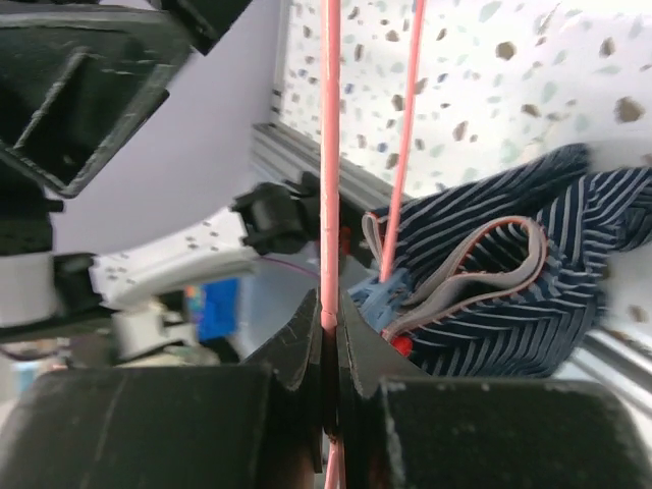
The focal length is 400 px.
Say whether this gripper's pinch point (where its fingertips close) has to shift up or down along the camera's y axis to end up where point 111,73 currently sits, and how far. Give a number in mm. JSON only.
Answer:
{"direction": "up", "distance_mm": 75}

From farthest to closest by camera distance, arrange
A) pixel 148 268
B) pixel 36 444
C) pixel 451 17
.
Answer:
1. pixel 148 268
2. pixel 451 17
3. pixel 36 444

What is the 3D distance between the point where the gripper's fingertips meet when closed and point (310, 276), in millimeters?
549

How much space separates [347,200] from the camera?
0.553m

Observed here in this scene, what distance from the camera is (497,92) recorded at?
36.2 centimetres

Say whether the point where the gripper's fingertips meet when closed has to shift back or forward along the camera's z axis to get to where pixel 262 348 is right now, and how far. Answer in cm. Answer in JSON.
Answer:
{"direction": "back", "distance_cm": 6.0}

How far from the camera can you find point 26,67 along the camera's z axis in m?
0.129

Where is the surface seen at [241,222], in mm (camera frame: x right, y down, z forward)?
(-114, -35, 498)

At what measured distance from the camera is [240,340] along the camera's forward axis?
3.475 feet

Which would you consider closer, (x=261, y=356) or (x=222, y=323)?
(x=261, y=356)

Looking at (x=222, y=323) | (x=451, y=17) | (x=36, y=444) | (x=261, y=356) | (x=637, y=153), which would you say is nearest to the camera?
(x=36, y=444)

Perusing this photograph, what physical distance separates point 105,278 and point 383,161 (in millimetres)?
368

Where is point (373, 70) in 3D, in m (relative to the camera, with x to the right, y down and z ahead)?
(0.048, -0.220, 0.487)

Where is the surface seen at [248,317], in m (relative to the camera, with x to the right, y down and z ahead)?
(-0.212, 0.164, 0.989)

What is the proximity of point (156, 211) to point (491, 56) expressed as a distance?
61.5 cm

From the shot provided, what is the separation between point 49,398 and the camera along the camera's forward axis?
0.032 meters

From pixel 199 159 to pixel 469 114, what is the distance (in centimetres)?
51.6

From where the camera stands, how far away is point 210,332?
3.395ft

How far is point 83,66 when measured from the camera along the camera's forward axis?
0.127 meters

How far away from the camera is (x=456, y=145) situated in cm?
40.7

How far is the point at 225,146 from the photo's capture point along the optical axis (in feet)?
2.470

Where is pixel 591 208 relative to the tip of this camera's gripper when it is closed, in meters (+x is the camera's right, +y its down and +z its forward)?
(0.189, -0.049, 0.140)

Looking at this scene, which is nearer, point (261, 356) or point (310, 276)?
point (261, 356)

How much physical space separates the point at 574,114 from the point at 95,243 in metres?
0.731

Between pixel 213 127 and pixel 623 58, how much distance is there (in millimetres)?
616

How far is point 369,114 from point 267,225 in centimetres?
19.0

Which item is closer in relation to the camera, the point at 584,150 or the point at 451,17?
the point at 584,150
